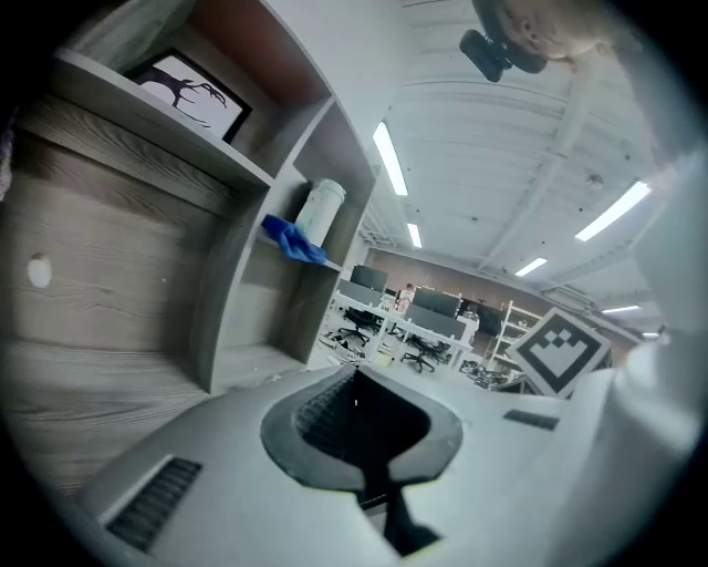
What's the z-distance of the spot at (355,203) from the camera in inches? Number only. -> 17.1
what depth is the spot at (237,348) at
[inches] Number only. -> 13.7
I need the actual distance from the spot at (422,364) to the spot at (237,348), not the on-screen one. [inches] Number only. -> 118.3
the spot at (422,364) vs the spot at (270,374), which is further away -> spot at (422,364)
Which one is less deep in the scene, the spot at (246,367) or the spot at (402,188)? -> spot at (246,367)
